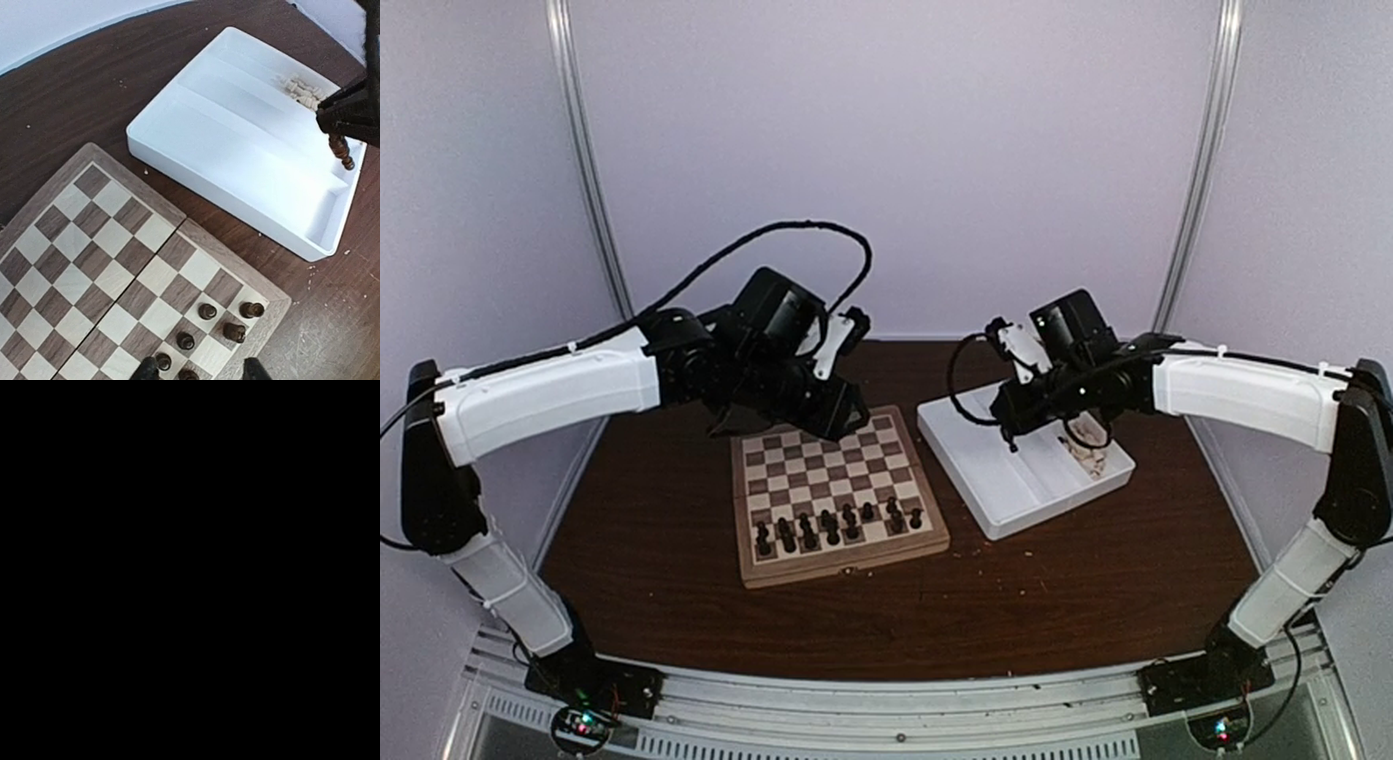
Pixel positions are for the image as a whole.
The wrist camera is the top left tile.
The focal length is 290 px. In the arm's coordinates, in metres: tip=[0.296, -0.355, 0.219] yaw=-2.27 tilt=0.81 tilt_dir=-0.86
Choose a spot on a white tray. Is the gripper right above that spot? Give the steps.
White tray: pixel (243, 148)
Going straight down, the gripper lands at: (168, 343)
Offset right in the image: about 0.086 m
Offset up in the image: about 0.234 m
Image right, in the arm's axes = (cos(yaw), sin(yaw)) = (cos(-2.27), sin(-2.27)) = (-0.644, -0.765)
Image up, in the arm's axes = (-sin(yaw), cos(yaw)) = (0.765, -0.644)
Move = offset right * image right + offset up * image up = 0.086 * (-0.644, -0.765) + 0.234 * (0.765, -0.644) = (0.124, -0.216) m
Goal = tip + move = (0.296, -0.355) + (0.124, -0.216) = (0.420, -0.571) m
Distance to move = sqrt(0.124^2 + (-0.216)^2) = 0.249 m
Lined up (within 0.02 m)? 0.249 >= 0.02, so no
